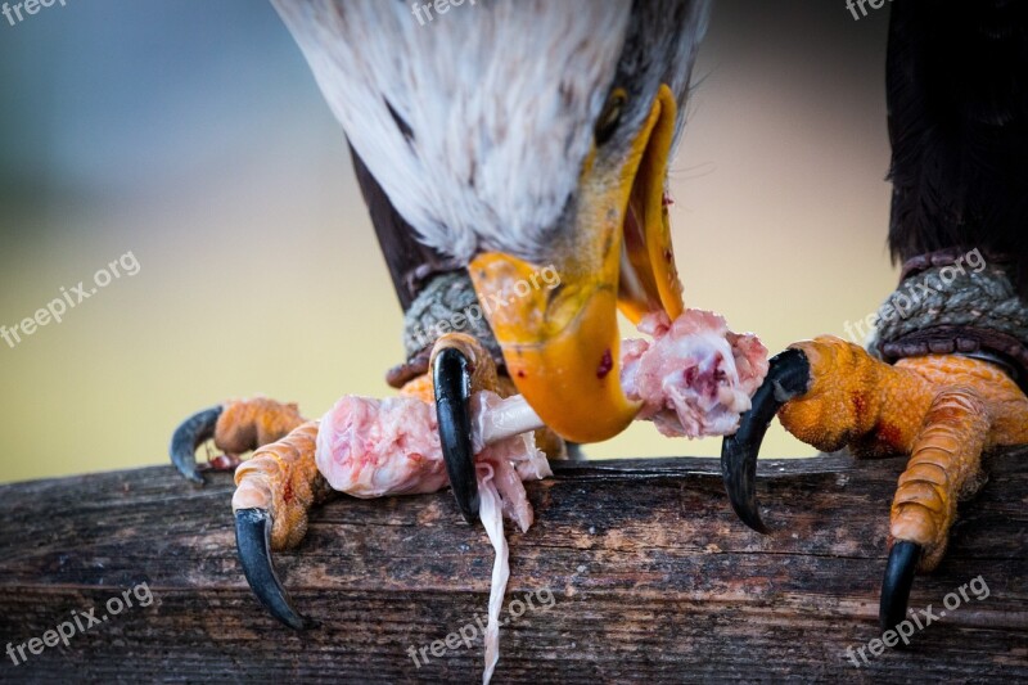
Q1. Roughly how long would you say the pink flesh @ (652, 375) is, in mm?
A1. 100 mm.

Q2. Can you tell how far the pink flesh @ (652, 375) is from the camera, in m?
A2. 0.340 m.

